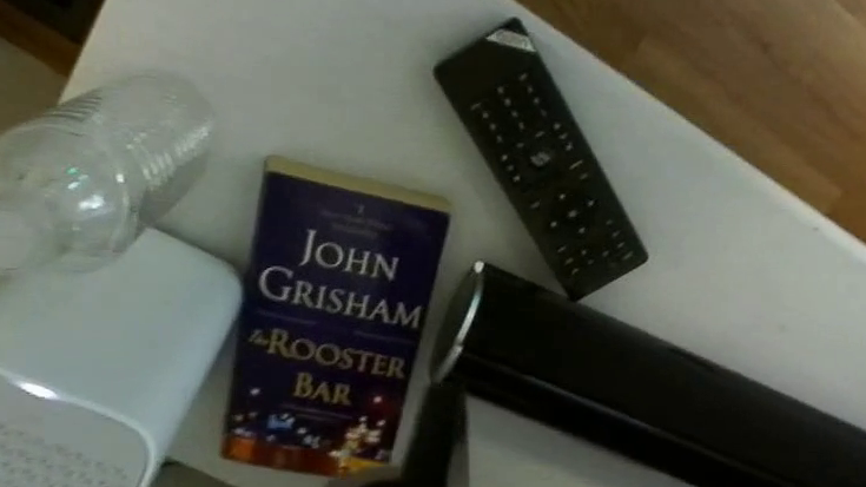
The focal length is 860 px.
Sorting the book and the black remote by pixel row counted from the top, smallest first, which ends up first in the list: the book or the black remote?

the black remote

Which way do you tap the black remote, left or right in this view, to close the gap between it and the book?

left

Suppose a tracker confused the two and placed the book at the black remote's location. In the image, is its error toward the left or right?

right

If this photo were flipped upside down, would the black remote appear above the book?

no

